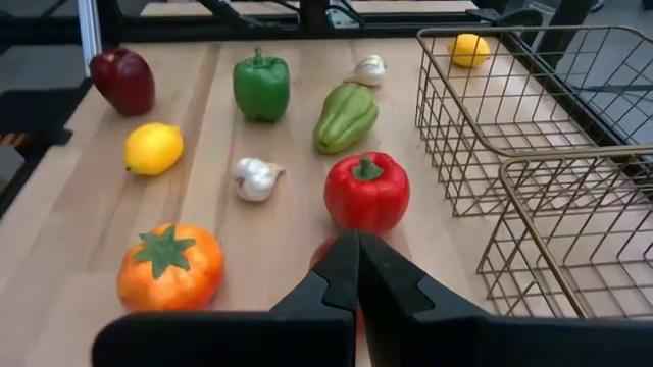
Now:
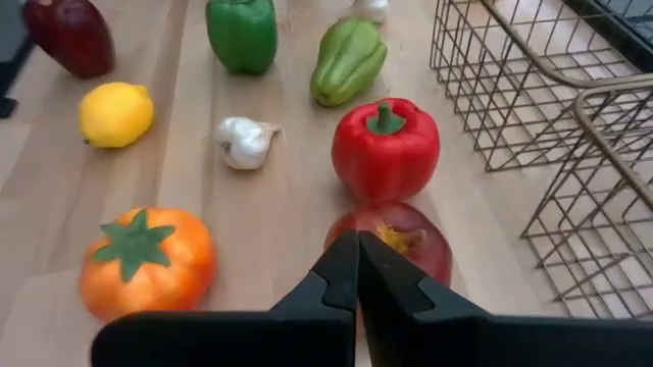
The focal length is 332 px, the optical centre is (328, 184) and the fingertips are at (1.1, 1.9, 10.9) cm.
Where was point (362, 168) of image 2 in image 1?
[346, 206]
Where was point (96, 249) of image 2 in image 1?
[135, 251]
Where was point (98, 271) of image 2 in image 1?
[134, 270]
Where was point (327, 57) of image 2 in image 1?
[328, 114]
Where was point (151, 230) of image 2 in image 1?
[177, 241]
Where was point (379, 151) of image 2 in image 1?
[359, 193]
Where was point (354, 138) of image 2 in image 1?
[341, 181]
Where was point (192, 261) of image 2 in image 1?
[206, 268]
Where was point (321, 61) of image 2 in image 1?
[323, 117]
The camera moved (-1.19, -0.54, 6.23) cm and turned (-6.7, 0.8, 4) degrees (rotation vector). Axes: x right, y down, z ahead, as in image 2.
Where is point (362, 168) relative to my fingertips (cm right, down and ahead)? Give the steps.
Match in image 1: (346, 206)
Lens distortion: small
Corrected for the turn = (346, 206) rotated by (6.7, -0.8, -4) degrees = (341, 166)
Parallax in x = 341 − 362 = -21 px
Pixels from centre = 341 − 328 = 13 px
Depth = (focal length × move right − pixels from centre × move ahead) / parallax = (332 × (-1.19) − 13 × 6.23) / (-21) = (-395.08 − 80.99) / (-21) = -476.07 / (-21) = 22.7 cm
Right of the camera = (x − centre x) × depth / focal length = (362 − 328) × 22.7 / 332 = 2.3 cm
Down from the camera = (y − centre y) × depth / focal length = (168 − 184) × 22.7 / 332 = -1.1 cm
Offset = (right, down, depth) − fingertips = (2.3, -1.1, 22.7) − (1.1, 1.9, 10.9) = (1.2, -3.0, 11.8) cm
Would closing now pinch that exact spot? no
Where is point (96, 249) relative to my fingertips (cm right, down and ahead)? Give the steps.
Match in image 1: (135, 251)
Lens distortion: small
Corrected for the turn = (135, 251) rotated by (6.7, -0.8, -4) degrees = (136, 225)
Parallax in x = 136 − 96 = 40 px
Pixels from centre = 136 − 328 = -192 px
Depth = (focal length × move right − pixels from centre × move ahead) / parallax = (332 × (-1.19) − (-192) × 6.23) / 40 = (-395.08 − (-1196.16)) / 40 = 801.08 / 40 = 20.0 cm
Right of the camera ≈ -14.2 cm
Down from the camera ≈ 4.0 cm
Offset = (right, down, depth) − fingertips = (-14.2, 4.0, 20.0) − (1.1, 1.9, 10.9) = (-15.3, 2.1, 9.1) cm
Would closing now pinch that exact spot? no
